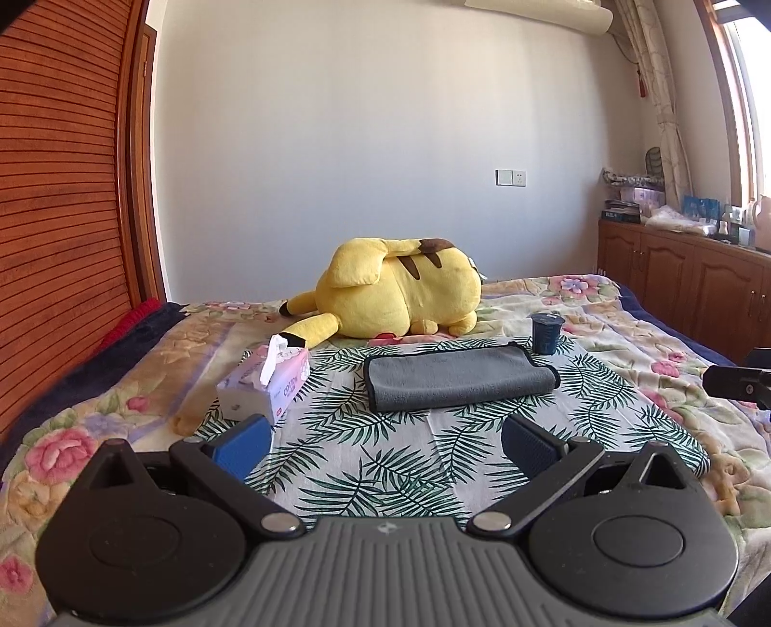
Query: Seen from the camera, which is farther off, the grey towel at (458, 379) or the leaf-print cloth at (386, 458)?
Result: the grey towel
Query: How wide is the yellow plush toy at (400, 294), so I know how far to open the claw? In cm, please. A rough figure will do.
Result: ~22 centimetres
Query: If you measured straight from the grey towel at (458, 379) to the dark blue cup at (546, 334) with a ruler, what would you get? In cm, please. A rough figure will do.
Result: ~21 centimetres
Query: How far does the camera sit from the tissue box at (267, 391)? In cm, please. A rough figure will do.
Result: ~44 centimetres
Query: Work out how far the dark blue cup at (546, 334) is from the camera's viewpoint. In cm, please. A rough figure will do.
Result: ~63 centimetres
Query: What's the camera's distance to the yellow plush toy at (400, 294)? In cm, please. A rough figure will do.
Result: ~79 centimetres
